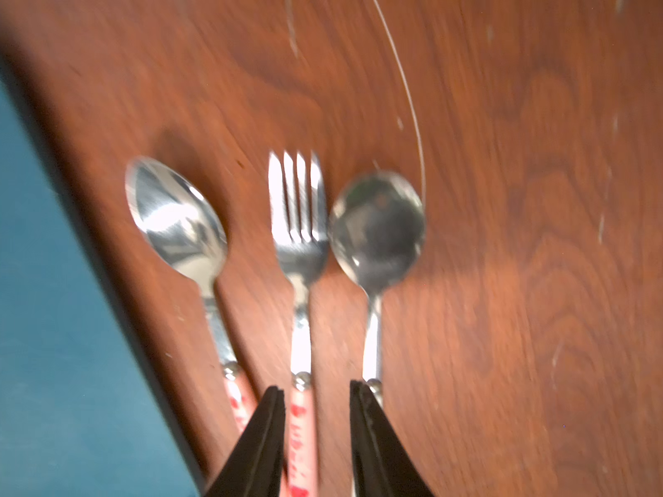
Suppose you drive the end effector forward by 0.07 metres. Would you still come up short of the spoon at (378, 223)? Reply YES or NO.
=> NO
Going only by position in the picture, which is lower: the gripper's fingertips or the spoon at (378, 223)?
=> the gripper's fingertips
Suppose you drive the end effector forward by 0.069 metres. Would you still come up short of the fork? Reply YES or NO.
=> NO
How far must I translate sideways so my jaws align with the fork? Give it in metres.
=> left: 0.011
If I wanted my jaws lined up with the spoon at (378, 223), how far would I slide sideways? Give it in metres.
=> right: 0.019
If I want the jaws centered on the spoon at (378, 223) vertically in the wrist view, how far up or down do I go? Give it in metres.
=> up: 0.050
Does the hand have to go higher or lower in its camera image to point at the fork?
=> up
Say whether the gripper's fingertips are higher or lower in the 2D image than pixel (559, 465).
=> higher
